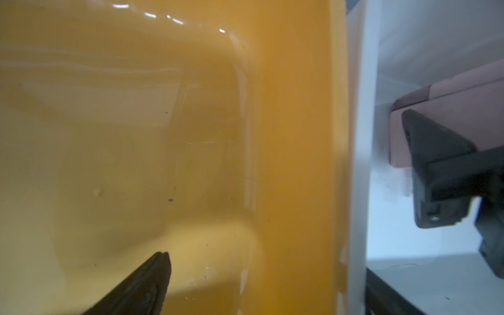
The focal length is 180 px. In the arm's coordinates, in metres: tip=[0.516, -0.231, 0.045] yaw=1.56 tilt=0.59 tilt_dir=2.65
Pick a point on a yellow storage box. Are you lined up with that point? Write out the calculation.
Yellow storage box: pixel (137, 137)
Spot straight below the gripper: (237, 238)
Error right in the image ≈ -0.063 m
Error up in the image ≈ 0.064 m
Image right, in the arm's axes = (cos(yaw), sin(yaw)) = (cos(1.56), sin(1.56)) = (0.011, 1.000)
Image up, in the arm's axes = (-sin(yaw), cos(yaw)) = (-1.000, 0.011)
Move = error right × image right + error up × image up = -0.063 × (0.011, 1.000) + 0.064 × (-1.000, 0.011) = (-0.065, -0.062) m
New position = tip + move = (0.516, -0.231) + (-0.065, -0.062) = (0.451, -0.293) m
Length of the move = √((-0.065)² + (-0.062)²) = 0.090 m
Lined up (within 0.02 m)? 0.090 ≥ 0.02, so no
